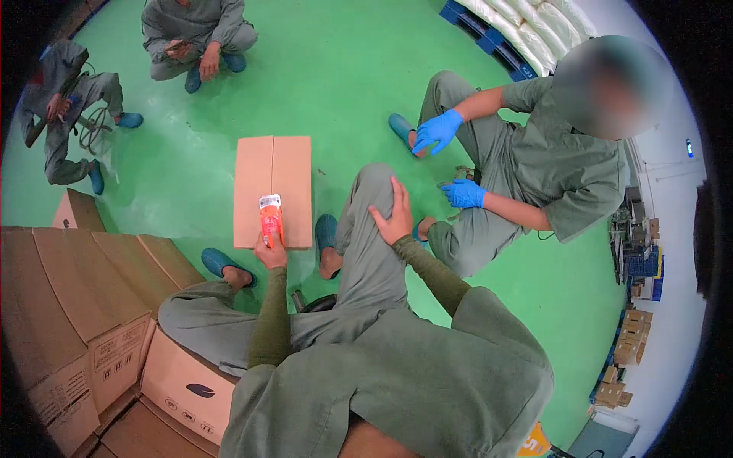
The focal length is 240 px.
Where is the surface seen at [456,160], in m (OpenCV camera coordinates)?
(0.563, -0.428, 1.146)

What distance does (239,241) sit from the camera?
65.3 centimetres

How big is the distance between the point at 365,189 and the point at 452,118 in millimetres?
372

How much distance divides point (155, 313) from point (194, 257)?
1.451ft

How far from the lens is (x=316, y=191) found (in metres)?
1.003

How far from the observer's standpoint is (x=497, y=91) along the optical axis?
571 mm

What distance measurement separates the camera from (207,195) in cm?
85.0

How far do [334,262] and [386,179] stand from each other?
0.419m

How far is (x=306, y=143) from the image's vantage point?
710 millimetres

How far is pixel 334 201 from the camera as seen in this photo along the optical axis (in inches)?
39.39

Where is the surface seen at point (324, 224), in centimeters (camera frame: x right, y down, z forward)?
(-12.4, -6.1, 98.8)

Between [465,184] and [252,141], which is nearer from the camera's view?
[252,141]

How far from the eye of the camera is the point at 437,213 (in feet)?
3.528

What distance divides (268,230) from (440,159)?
0.943 meters

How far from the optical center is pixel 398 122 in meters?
1.087

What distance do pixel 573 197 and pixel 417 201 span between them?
71.4 centimetres

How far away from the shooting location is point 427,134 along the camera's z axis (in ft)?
2.207

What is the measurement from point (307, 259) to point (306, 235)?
306mm

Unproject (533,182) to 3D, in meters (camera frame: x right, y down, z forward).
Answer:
(0.556, -0.174, 0.550)
